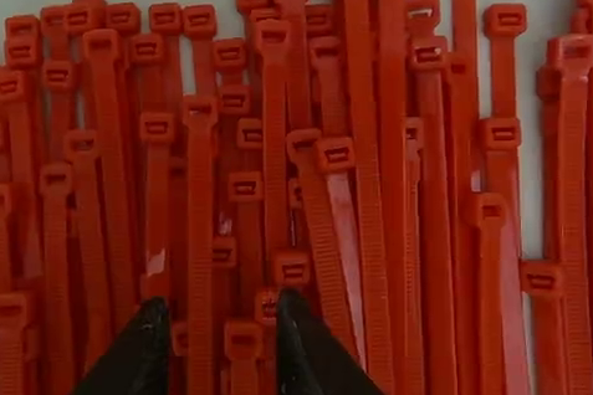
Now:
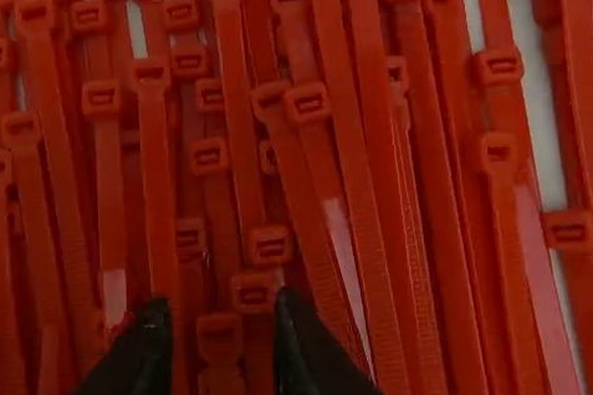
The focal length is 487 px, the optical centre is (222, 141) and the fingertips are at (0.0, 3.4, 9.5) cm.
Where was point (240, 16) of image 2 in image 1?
[284, 69]
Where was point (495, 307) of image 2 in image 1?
[472, 335]
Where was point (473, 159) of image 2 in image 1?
[469, 214]
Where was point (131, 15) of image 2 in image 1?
[182, 48]
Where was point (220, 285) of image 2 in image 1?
[245, 298]
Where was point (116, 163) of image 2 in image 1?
[164, 184]
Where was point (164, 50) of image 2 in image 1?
[211, 86]
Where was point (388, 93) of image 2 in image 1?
[404, 150]
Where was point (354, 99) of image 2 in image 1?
[375, 152]
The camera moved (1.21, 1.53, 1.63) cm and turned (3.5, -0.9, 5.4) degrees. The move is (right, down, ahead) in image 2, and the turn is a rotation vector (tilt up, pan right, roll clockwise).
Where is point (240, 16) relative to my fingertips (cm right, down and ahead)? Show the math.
Match in image 1: (284, 69)
Lens distortion: small
With the camera's turn undone = (284, 69) rotated by (-3.5, 0.9, -5.4) degrees = (286, 93)
Disparity in y = 93 - 16 = 77 px
Pixels from centre = 93 - 141 = -48 px
Depth = (focal length * move down - pixels from centre * move ahead) / disparity = (487 * 1.53 - (-48) * 1.63) / 77 = (745.11 - (-78.24)) / 77 = 823.35 / 77 = 10.7 cm
Right of the camera = (x - centre x) * depth / focal length = (240 - 222) * 10.7 / 487 = 0.4 cm
Down from the camera = (y - centre y) * depth / focal length = (16 - 141) * 10.7 / 487 = -2.7 cm
From the fingertips = (right, down, depth) - fingertips = (0.4, -2.7, 10.7) - (0.0, 3.4, 9.5) = (0.4, -6.1, 1.2) cm
Between the fingers? no
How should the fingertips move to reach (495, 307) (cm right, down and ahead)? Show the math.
Match in image 1: (472, 335)
Lens distortion: small
With the camera's turn undone = (472, 335) rotated by (-3.5, 0.9, -5.4) degrees = (508, 346)
Disparity in y = 346 - 307 = 39 px
Pixels from centre = 346 - 141 = 205 px
Depth = (focal length * move down - pixels from centre * move ahead) / disparity = (487 * 1.53 - 205 * 1.63) / 39 = (745.11 - 334.15) / 39 = 410.96 / 39 = 10.5 cm
Right of the camera = (x - centre x) * depth / focal length = (495 - 222) * 10.5 / 487 = 5.9 cm
Down from the camera = (y - centre y) * depth / focal length = (307 - 141) * 10.5 / 487 = 3.6 cm
From the fingertips = (right, down, depth) - fingertips = (5.9, 3.6, 10.5) - (0.0, 3.4, 9.5) = (5.9, 0.2, 1.0) cm
Between the fingers? no
